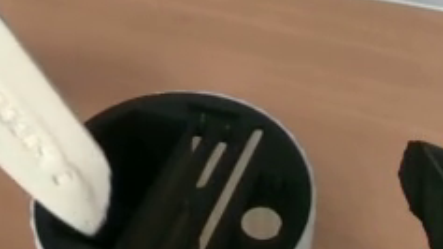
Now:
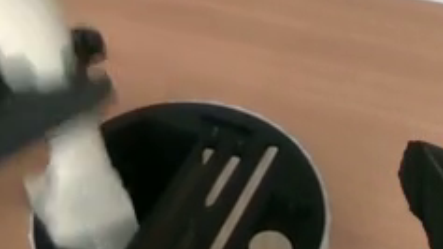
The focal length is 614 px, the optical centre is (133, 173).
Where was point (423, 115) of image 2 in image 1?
[423, 122]
